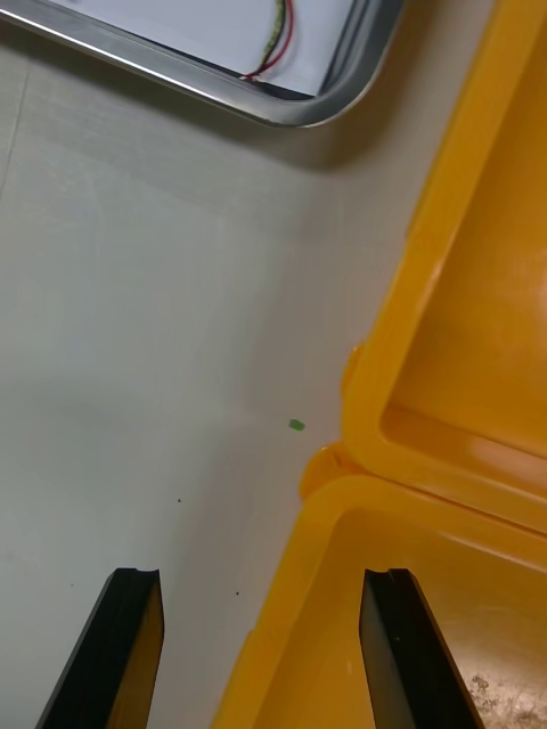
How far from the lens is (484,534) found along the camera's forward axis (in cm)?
18.4

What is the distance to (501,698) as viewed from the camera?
266mm

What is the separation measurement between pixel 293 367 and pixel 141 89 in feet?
0.537

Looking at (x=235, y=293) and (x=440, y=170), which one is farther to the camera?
(x=235, y=293)

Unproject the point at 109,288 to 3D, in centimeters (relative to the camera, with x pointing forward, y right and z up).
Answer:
(24.4, -8.4, 4.1)

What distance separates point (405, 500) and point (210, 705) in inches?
8.27

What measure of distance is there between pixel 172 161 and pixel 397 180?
11.6cm

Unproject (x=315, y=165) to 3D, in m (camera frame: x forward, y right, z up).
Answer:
(0.229, 0.026, 0.102)

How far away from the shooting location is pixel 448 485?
18.2cm

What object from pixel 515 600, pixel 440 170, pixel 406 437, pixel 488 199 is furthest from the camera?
pixel 515 600

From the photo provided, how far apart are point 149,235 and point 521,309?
198mm

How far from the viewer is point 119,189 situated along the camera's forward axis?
0.776 feet

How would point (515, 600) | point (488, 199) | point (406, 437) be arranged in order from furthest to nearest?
point (515, 600), point (488, 199), point (406, 437)

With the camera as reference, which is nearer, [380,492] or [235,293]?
[380,492]

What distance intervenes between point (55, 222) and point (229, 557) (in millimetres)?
213

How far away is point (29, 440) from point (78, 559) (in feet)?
0.258

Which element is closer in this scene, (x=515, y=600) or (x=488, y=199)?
(x=488, y=199)

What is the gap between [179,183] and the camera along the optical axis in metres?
0.234

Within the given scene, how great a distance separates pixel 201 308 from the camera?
9.57 inches

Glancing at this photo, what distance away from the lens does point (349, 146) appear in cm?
22.7

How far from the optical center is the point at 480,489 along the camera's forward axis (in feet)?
0.594

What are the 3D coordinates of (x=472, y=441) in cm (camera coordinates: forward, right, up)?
(22.9, 10.6, -3.9)

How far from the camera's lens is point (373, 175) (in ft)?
0.749
